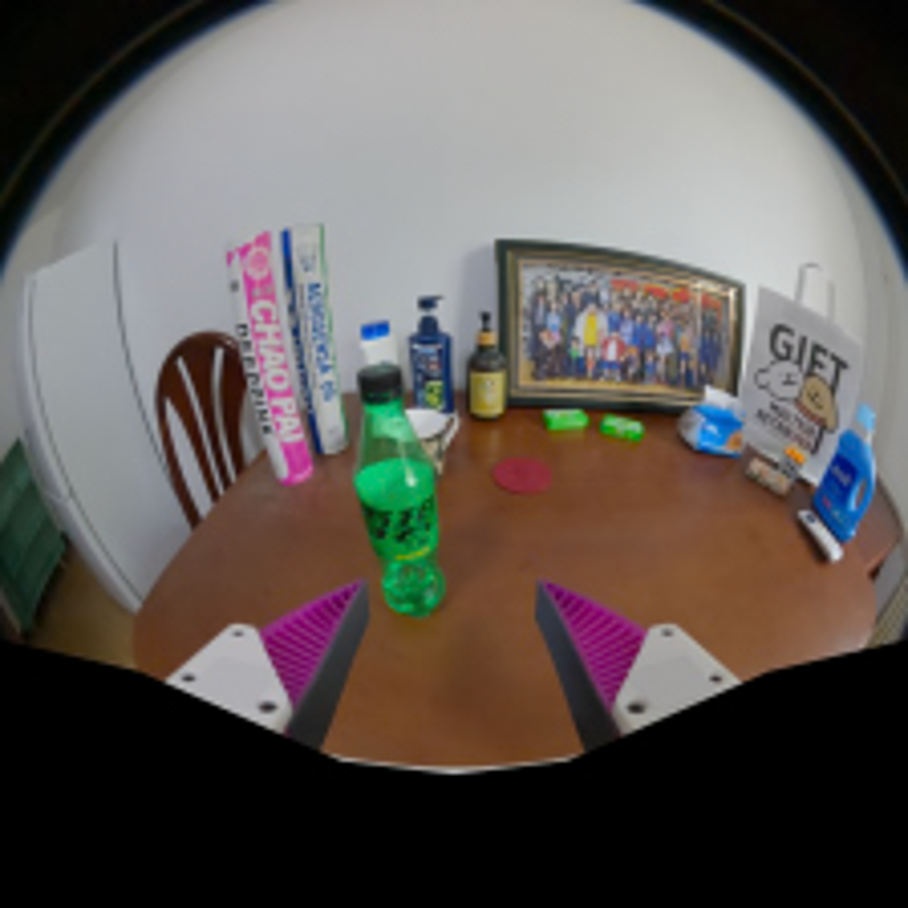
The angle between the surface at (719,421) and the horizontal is 75 degrees.
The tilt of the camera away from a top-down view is 58 degrees.
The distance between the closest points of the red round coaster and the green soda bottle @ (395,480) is 21.0 centimeters.
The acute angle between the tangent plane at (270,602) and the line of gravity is 90 degrees.
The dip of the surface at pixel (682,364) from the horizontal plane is 81 degrees.
